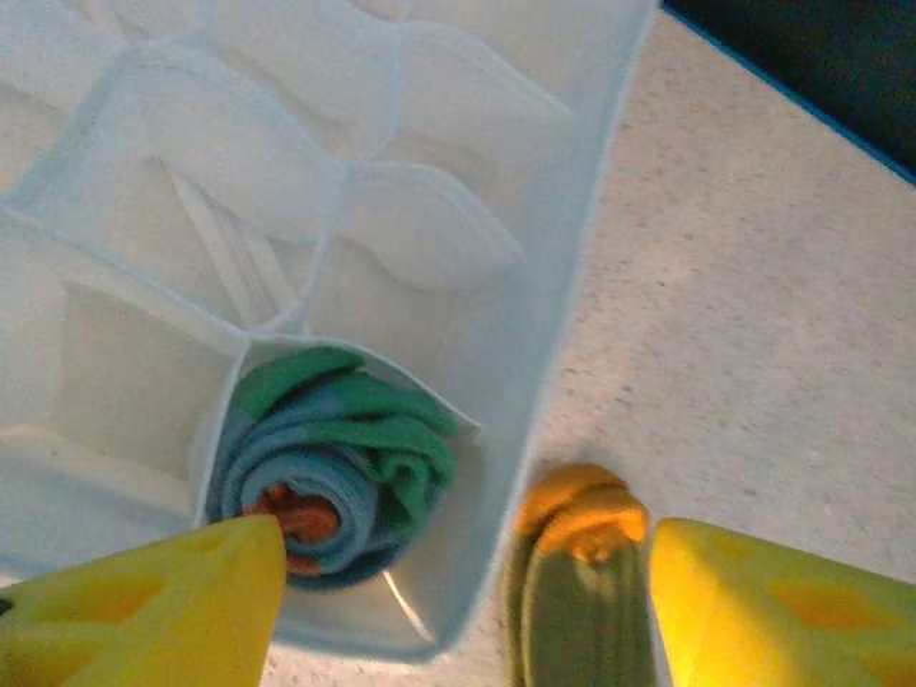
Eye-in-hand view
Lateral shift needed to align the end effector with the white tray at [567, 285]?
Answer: Right: 1.3 inches.
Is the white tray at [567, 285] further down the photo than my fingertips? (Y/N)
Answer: N.
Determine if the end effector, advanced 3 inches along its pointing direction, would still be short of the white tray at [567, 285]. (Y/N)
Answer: Y.
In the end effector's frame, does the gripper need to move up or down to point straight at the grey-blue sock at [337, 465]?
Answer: Down.
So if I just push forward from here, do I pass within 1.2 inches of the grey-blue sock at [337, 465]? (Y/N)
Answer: N.
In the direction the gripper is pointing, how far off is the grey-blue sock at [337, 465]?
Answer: 2.1 inches.
